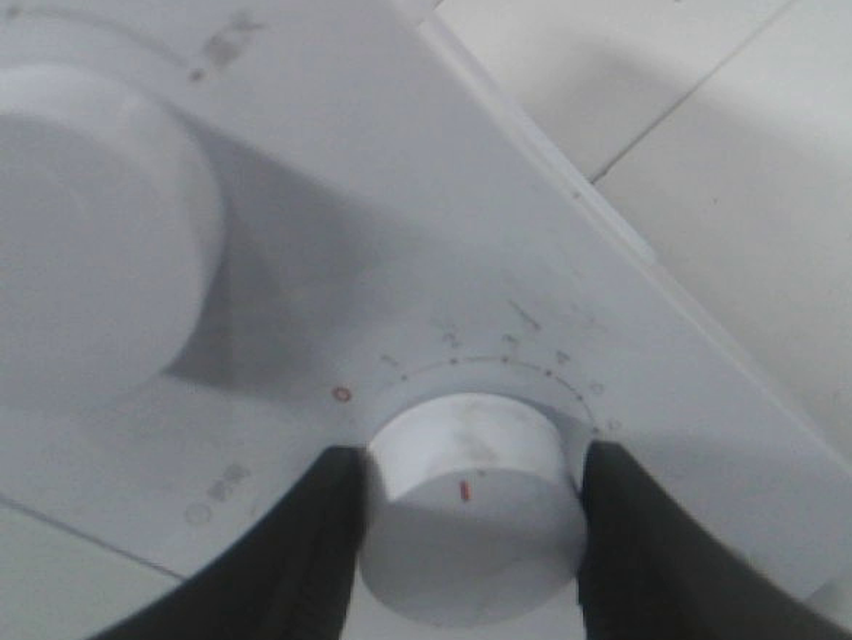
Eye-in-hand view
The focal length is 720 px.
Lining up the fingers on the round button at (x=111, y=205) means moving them 1.5 inches left and 2.1 inches up.
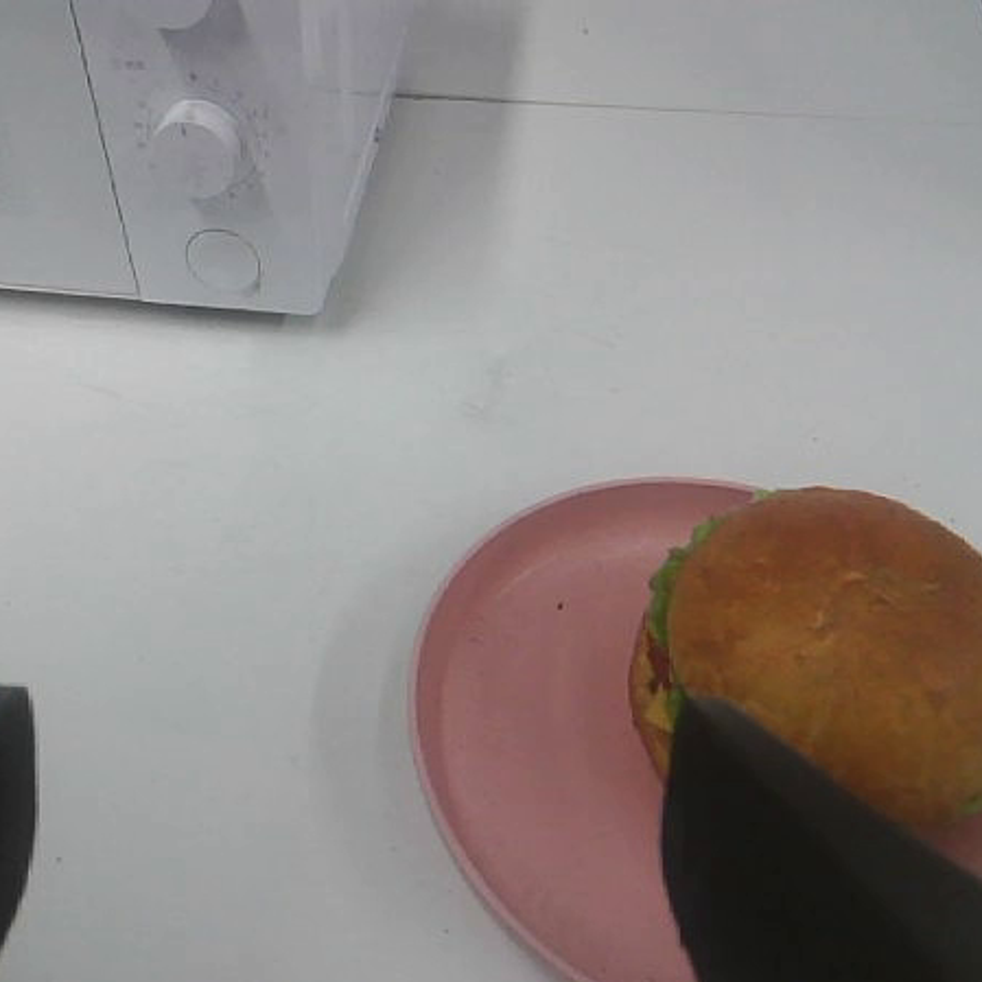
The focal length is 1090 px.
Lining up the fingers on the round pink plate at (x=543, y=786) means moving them 2.6 inches right and 6.2 inches down.
